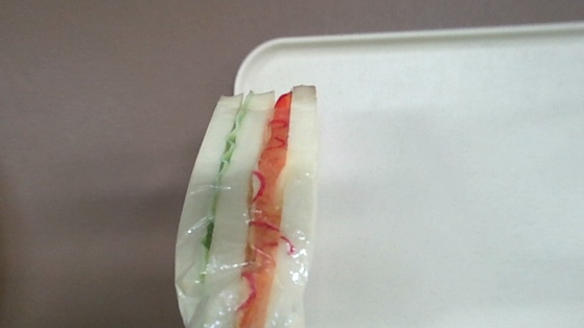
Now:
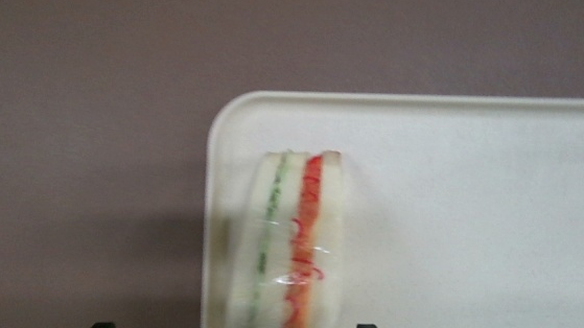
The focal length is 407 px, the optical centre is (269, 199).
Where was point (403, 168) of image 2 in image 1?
[416, 102]
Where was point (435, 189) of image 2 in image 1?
[445, 119]
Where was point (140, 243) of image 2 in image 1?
[174, 193]
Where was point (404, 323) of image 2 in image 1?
[423, 244]
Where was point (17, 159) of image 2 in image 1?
[49, 124]
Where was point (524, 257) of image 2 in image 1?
[530, 175]
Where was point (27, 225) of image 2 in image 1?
[66, 185]
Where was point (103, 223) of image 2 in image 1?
[138, 177]
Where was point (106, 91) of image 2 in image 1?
[128, 51]
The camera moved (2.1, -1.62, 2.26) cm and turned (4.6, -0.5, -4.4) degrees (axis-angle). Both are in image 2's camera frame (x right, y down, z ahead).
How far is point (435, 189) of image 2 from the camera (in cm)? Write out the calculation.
Same point in image 1: (445, 119)
Lens distortion: small
With the camera's turn undone = (445, 119) rotated by (-4.6, 0.5, 4.4) degrees = (452, 166)
Parallax in y = 166 - 189 = -23 px
Pixels from centre = 166 - 199 = -33 px
Depth = (focal length · move down - pixels from centre · move ahead) / parallax = (407 · (-1.62) - (-33) · 2.26) / (-23) = (-659.34 - (-74.58)) / (-23) = -584.76 / (-23) = 25.4 cm
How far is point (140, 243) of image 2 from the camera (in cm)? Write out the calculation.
Same point in image 1: (174, 193)
Lens distortion: small
With the camera's turn undone = (174, 193) rotated by (-4.6, 0.5, 4.4) degrees = (177, 219)
Parallax in x = 177 - 140 = 37 px
Pixels from centre = 177 - 269 = -92 px
Depth = (focal length · move right - pixels from centre · move ahead) / parallax = (407 · 2.1 - (-92) · 2.26) / 37 = (854.7 - (-207.92)) / 37 = 1062.62 / 37 = 28.7 cm
